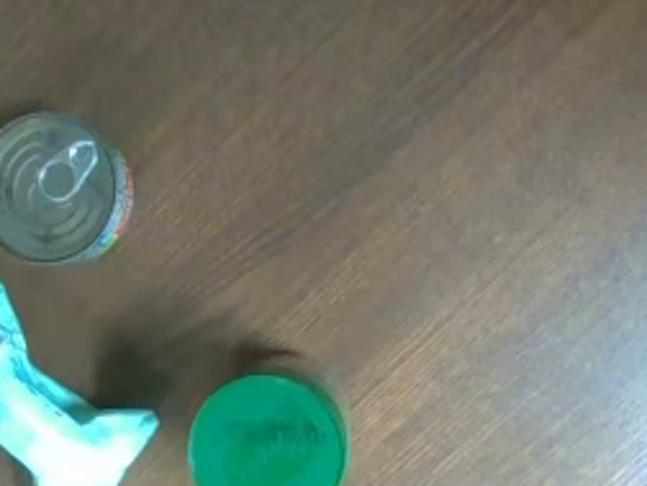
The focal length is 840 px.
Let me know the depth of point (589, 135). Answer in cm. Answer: about 42.3 centimetres
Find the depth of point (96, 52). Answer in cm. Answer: about 43.5 centimetres
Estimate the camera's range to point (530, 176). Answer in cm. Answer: about 42.4 centimetres
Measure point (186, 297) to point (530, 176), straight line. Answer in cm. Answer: about 18.1 centimetres
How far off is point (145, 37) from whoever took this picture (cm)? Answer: about 43.5 centimetres
